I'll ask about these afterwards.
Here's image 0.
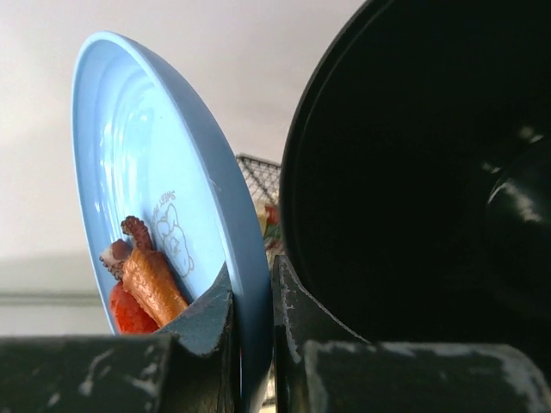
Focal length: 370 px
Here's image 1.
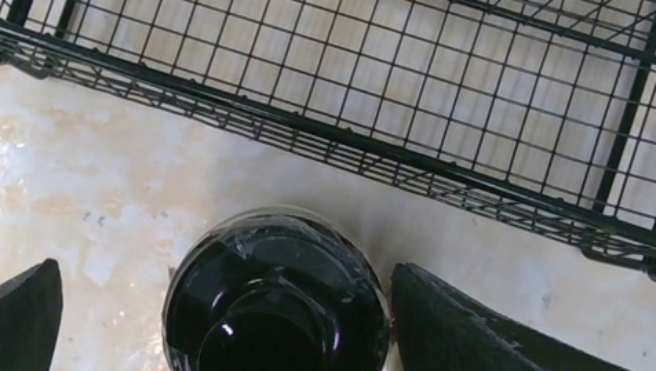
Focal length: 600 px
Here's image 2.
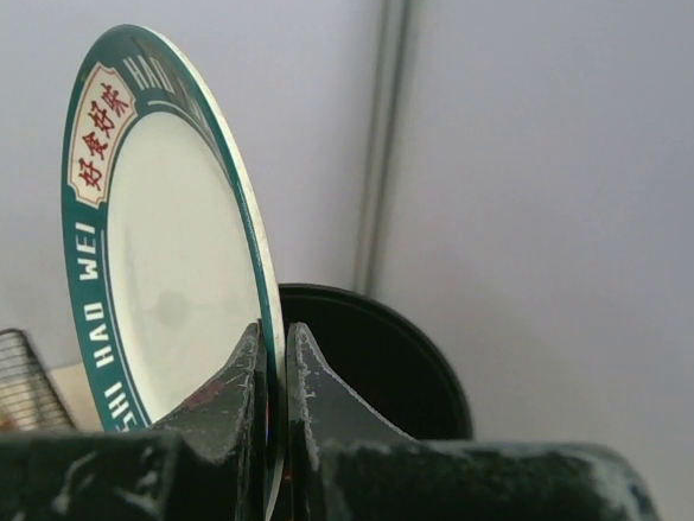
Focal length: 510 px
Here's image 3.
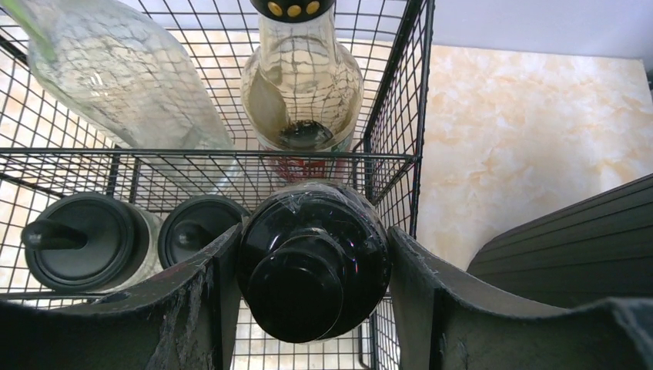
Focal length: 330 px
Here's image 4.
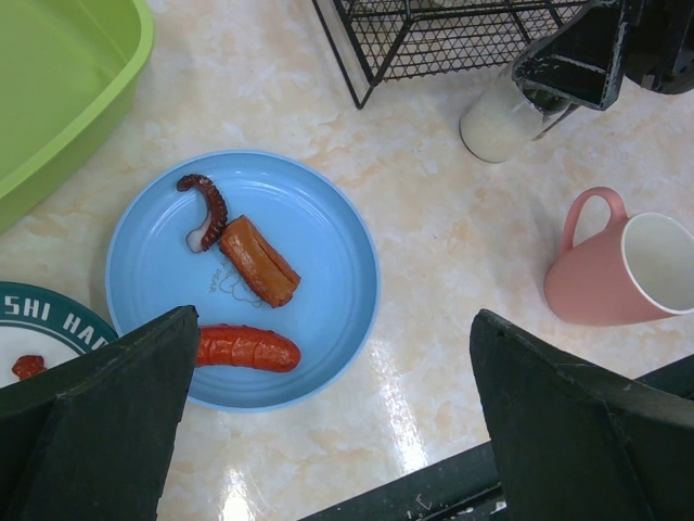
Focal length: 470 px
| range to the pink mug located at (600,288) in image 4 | 0.374 metres |
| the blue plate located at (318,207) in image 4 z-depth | 0.389 metres |
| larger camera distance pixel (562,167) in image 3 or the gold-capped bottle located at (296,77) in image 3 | Pixel (562,167) in image 3 |
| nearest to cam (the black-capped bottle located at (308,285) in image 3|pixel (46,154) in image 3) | The black-capped bottle located at (308,285) in image 3 |
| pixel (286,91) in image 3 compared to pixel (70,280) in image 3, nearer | Pixel (286,91) in image 3 |
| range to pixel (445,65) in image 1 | 0.265 metres |
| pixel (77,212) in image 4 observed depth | 0.343 metres |
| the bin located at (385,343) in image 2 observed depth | 0.428 metres |
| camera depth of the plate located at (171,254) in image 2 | 0.220 metres |
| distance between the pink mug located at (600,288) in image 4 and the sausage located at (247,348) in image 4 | 0.276 metres |
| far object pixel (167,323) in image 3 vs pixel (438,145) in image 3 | Pixel (438,145) in image 3 |
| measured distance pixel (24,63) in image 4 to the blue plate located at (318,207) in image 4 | 0.262 metres |
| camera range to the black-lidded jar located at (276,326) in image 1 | 0.114 metres |
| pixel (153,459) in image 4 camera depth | 0.111 metres |
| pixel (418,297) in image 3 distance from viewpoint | 0.099 metres |
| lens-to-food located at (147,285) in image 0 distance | 0.192 metres |
